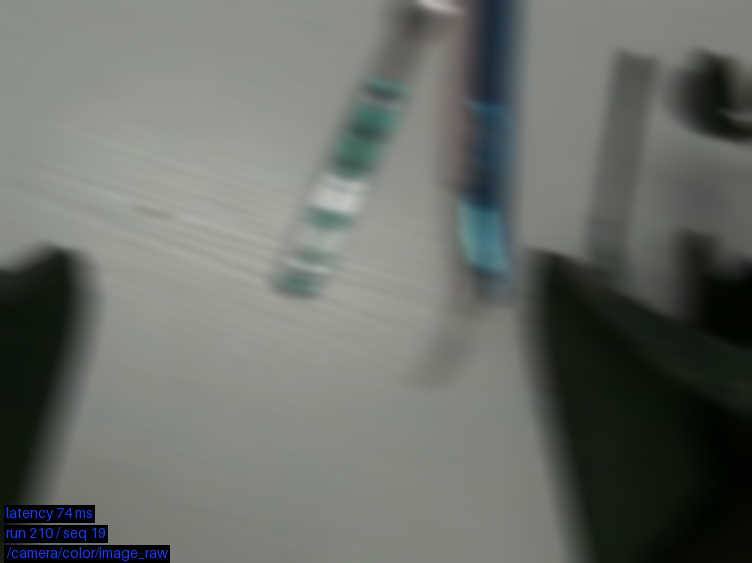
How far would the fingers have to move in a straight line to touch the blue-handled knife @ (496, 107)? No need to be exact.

30 cm.

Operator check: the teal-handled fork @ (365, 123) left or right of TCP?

That's right.

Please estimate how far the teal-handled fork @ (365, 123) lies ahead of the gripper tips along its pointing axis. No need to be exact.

Still 19 cm.

